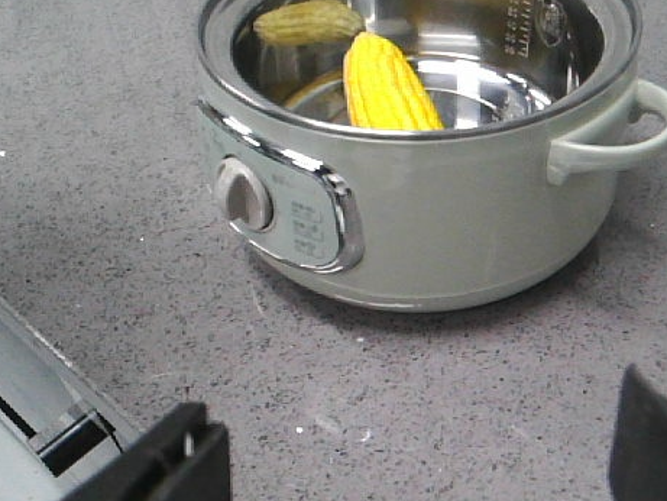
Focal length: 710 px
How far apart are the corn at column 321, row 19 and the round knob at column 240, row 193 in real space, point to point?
158 millimeters

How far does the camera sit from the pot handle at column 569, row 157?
322 millimeters

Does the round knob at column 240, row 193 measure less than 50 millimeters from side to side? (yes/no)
Yes

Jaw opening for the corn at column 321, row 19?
24 millimeters

